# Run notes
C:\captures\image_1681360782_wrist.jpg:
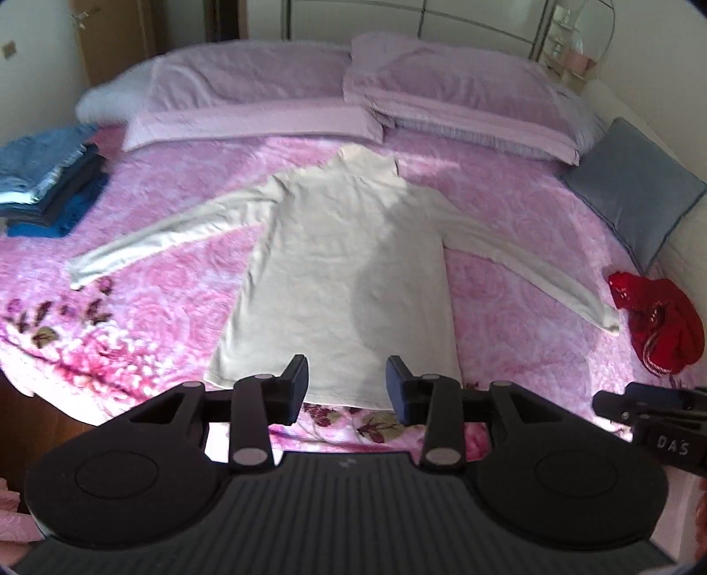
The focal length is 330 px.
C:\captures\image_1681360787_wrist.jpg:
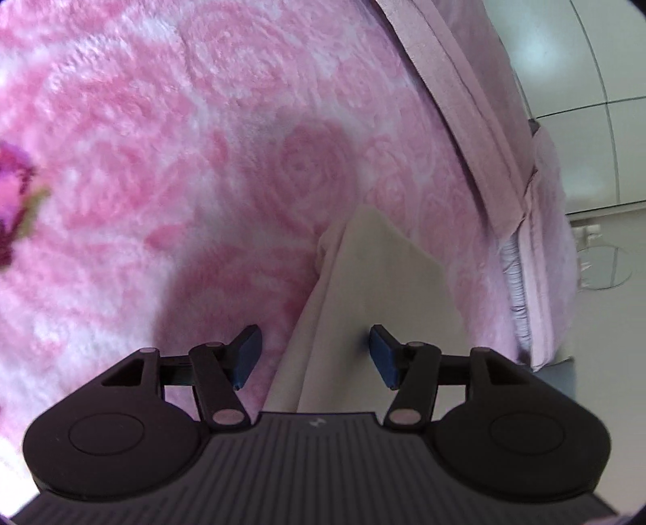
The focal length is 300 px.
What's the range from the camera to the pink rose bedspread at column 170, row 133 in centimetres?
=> Approx. 13.4 cm
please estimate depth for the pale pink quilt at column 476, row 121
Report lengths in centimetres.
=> Approx. 41.5 cm
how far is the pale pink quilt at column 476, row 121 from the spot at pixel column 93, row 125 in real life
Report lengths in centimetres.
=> Approx. 51.6 cm
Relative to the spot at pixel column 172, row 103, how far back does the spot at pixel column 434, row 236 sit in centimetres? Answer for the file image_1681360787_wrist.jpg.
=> Approx. 25.2 cm
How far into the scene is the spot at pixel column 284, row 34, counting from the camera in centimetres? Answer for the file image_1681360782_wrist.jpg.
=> Approx. 178.4 cm
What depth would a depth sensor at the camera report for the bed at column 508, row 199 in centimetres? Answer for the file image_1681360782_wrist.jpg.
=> Approx. 77.3 cm
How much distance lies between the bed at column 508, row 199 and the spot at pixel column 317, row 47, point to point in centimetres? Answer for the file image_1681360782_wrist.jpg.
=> Approx. 83.5 cm
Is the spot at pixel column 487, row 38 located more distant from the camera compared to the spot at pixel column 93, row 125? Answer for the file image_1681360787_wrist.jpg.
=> Yes
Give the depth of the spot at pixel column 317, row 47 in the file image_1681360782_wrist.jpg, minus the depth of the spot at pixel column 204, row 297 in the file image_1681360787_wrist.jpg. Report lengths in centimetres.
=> 79.8 cm
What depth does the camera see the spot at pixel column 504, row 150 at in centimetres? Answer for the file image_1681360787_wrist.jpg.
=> Approx. 44.5 cm
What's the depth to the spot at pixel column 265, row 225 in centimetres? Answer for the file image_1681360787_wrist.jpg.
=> Approx. 17.7 cm
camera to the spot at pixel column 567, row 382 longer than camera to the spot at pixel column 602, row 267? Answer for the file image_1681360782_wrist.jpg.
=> No
